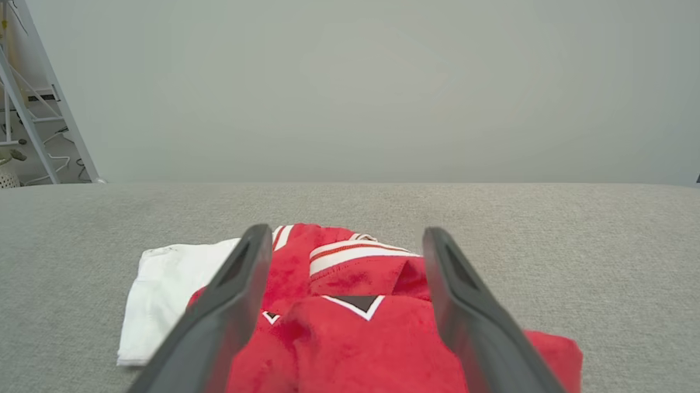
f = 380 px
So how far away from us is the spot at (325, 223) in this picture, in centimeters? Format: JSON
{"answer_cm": 37.9}

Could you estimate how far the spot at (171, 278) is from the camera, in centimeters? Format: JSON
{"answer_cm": 30.9}

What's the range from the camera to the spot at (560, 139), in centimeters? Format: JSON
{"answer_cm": 60.4}

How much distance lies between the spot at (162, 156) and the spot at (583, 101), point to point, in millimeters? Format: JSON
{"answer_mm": 756}

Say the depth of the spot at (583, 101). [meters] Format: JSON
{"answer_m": 0.571}

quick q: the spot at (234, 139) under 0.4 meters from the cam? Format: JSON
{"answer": false}

